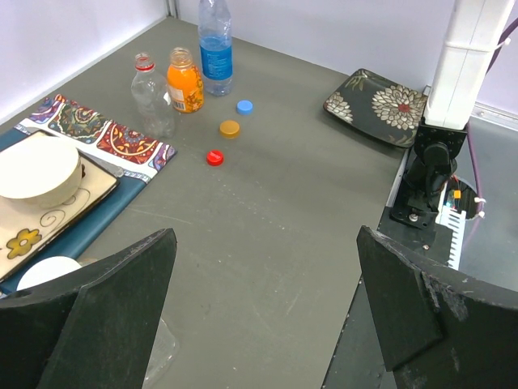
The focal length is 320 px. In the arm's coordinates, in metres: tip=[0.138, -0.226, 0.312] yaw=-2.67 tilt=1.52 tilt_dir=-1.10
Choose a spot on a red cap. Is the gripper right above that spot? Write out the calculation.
Red cap: at (214, 156)
Spot straight below the gripper: (254, 358)
Error right in the image ≈ -0.078 m
Error up in the image ≈ 0.322 m
Image right, in the arm's axes = (cos(yaw), sin(yaw)) = (cos(-2.67), sin(-2.67)) = (-0.891, -0.454)
Image up, in the arm's axes = (-sin(yaw), cos(yaw)) = (0.454, -0.891)
Move = error right × image right + error up × image up = -0.078 × (-0.891, -0.454) + 0.322 × (0.454, -0.891) = (0.216, -0.251) m
New position = tip + move = (0.138, -0.226) + (0.216, -0.251) = (0.354, -0.477) m
Length of the move = √(0.216² + (-0.251)²) = 0.331 m
Lined up (within 0.02 m)? 0.331 ≥ 0.02, so no
